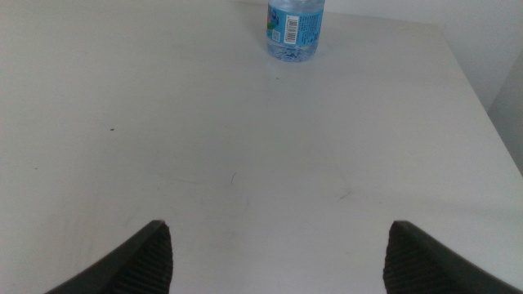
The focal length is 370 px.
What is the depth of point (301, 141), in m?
0.36
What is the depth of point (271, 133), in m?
0.36
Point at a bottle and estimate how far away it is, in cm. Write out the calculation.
Pixel: (295, 15)
Edge pixels: (267, 31), (319, 31)
Span in the image = 319 - 267 = 52 px
True span ≈ 6.5 cm
Depth = focal length * true span / span in the image = 370 * 6.5 / 52 = 46.2 cm
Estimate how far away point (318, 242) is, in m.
0.27
